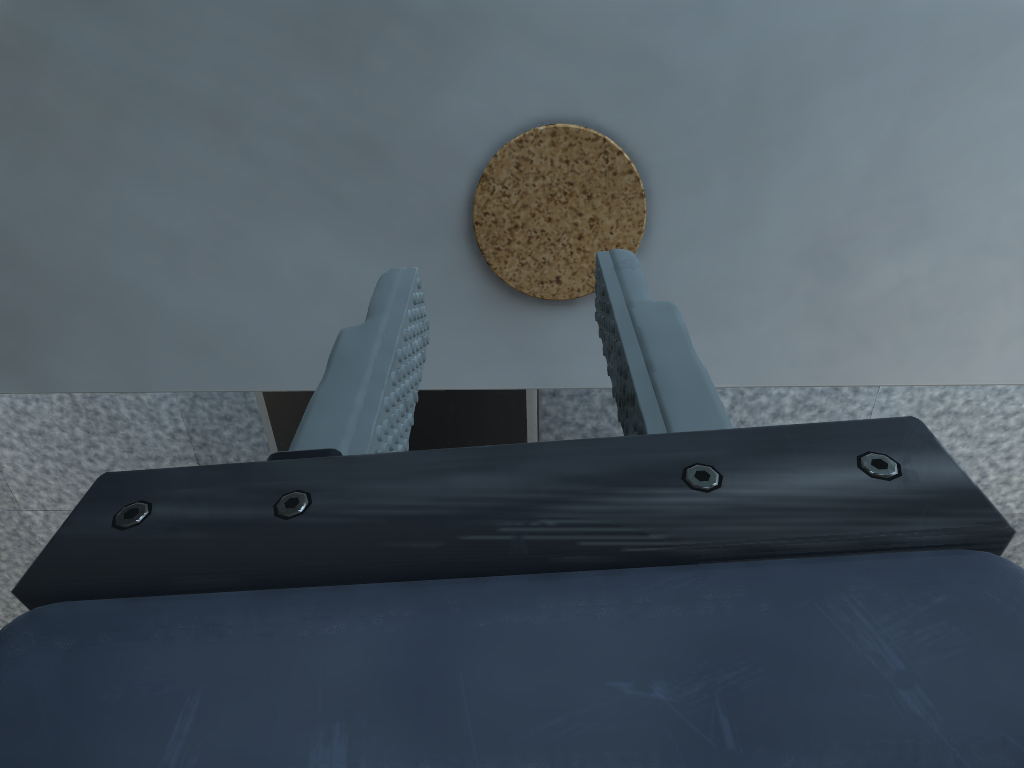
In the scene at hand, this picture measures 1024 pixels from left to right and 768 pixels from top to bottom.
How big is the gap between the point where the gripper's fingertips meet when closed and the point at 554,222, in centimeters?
19.4

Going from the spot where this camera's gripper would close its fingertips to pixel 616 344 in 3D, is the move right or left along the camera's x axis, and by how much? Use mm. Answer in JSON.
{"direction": "right", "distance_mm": 22}

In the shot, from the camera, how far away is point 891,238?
13.53 inches

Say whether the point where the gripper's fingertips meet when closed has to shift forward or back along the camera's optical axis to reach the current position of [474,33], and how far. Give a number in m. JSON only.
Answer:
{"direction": "forward", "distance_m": 0.142}

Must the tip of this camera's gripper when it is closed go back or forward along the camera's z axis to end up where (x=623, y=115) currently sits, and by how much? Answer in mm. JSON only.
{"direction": "forward", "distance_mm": 157}

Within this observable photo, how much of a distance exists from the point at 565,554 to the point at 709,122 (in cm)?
31.7

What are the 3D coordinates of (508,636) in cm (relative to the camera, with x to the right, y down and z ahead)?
(0.0, 2.4, 5.6)

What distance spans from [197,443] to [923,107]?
143.9 cm

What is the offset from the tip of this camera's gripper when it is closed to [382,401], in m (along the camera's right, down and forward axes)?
(-0.024, 0.029, -0.050)

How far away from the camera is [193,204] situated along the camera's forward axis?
35.2cm

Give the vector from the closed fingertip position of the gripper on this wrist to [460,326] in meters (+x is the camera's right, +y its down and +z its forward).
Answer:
(-0.033, -0.012, 0.220)

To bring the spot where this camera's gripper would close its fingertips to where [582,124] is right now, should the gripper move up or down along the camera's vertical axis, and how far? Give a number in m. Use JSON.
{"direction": "up", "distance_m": 0.116}

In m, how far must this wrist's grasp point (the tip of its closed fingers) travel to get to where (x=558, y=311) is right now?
0.215

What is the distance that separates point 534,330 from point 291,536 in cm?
31.8

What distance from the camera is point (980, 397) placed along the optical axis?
1.219 m

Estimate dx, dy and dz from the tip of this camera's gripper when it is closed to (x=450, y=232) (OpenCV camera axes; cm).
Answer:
(-3.6, -6.5, 19.1)

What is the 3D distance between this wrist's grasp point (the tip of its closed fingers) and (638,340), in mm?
53

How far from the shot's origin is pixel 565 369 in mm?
393

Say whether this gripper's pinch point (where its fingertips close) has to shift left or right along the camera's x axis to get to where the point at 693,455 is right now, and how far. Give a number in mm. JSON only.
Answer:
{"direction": "right", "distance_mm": 23}

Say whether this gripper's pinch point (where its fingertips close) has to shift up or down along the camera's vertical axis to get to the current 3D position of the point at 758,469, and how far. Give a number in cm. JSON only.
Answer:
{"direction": "down", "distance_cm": 3.6}
